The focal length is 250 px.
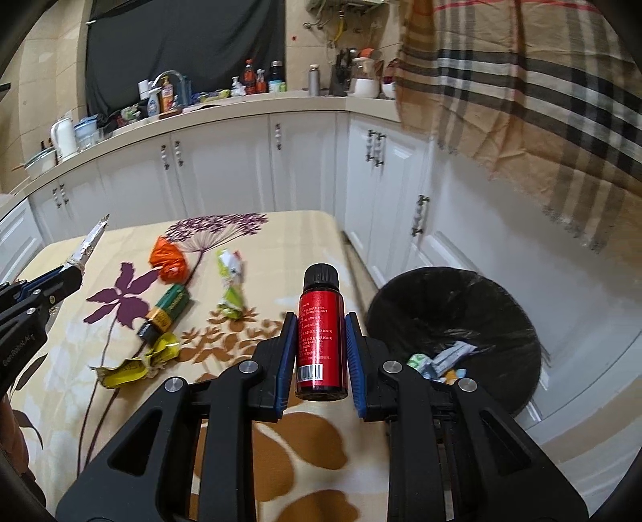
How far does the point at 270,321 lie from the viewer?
0.682 feet

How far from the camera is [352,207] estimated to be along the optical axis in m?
1.128

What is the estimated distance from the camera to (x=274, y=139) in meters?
0.950

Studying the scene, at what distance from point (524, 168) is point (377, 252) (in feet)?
2.310

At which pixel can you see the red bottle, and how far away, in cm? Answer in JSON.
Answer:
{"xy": [320, 333], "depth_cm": 10.5}

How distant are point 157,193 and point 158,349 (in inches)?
41.45

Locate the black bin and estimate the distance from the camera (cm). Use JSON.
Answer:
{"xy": [454, 305], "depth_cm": 38.8}

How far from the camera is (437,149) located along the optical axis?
48.6 centimetres

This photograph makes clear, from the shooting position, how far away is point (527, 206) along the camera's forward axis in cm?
29.0

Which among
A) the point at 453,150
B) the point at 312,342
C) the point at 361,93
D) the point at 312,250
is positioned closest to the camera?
the point at 312,342

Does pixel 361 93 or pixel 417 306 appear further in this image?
pixel 361 93

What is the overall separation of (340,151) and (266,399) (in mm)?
1120

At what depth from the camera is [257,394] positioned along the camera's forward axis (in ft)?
0.225

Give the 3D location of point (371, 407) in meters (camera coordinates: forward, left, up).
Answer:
(0.063, -0.015, -0.044)

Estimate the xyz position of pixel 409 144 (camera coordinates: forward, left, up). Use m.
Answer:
(0.590, -0.237, 0.310)

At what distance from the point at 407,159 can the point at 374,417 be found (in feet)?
2.232

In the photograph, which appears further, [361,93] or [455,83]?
[361,93]

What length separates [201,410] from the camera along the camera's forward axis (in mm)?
61

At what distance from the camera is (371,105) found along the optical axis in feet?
2.280
